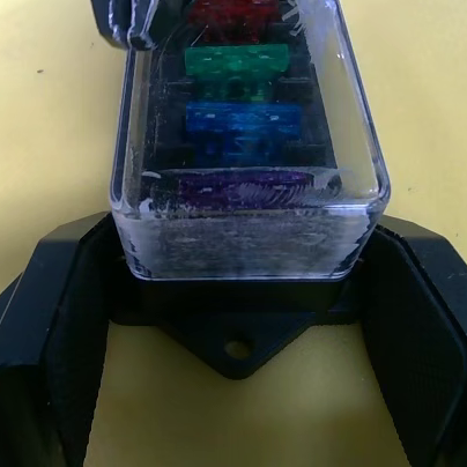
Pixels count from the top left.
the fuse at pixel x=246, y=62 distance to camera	8.5 centimetres.
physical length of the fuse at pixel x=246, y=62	1.9 centimetres.
